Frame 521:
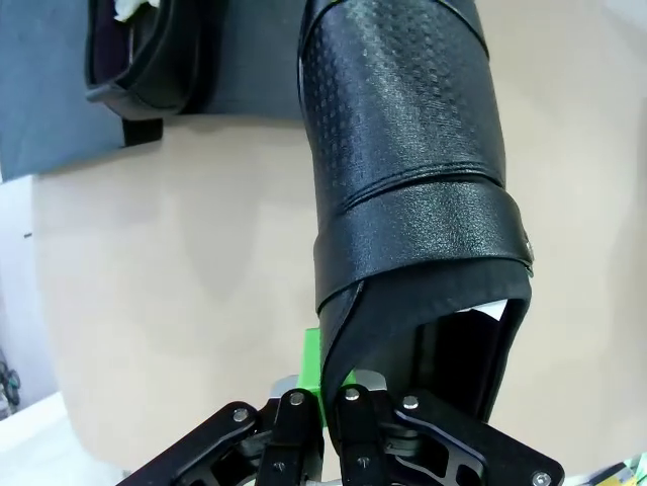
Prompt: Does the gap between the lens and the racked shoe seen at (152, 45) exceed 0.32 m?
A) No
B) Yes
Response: A) No

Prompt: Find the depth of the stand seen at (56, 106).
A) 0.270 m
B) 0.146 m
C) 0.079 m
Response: A) 0.270 m

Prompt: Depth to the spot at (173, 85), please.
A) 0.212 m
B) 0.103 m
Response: A) 0.212 m

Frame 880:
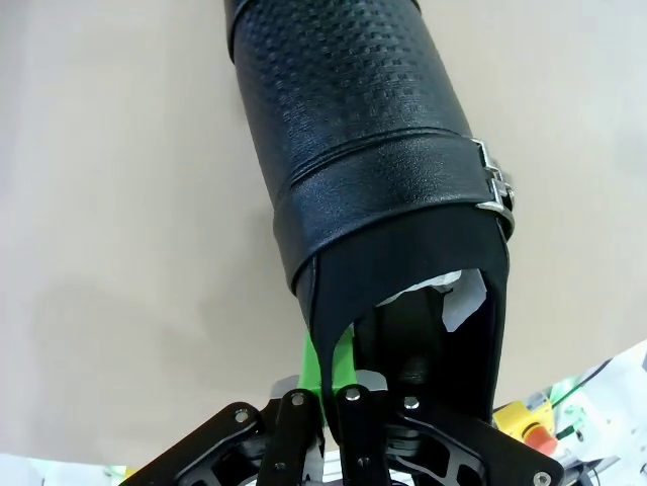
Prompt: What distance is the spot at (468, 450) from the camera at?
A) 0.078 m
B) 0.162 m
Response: A) 0.078 m

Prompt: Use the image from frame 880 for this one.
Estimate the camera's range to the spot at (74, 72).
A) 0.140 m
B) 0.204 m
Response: A) 0.140 m

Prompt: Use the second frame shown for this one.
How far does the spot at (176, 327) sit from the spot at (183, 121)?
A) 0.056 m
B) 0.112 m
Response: B) 0.112 m

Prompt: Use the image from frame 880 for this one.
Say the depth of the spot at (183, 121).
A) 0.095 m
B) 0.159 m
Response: B) 0.159 m

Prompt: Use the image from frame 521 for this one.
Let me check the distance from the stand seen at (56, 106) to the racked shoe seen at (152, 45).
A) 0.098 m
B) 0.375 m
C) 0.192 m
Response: C) 0.192 m

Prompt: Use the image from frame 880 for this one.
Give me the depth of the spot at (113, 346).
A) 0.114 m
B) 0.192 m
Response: B) 0.192 m

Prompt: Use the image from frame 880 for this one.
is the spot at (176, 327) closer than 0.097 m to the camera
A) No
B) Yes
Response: A) No

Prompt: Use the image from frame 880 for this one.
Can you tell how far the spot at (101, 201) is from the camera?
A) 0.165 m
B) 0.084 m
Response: A) 0.165 m

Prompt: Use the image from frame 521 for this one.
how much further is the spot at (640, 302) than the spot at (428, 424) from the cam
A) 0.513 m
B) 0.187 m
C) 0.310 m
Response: B) 0.187 m

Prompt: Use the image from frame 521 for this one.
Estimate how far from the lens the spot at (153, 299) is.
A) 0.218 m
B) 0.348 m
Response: B) 0.348 m

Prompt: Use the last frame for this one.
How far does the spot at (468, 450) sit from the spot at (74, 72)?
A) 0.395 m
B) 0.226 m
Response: B) 0.226 m

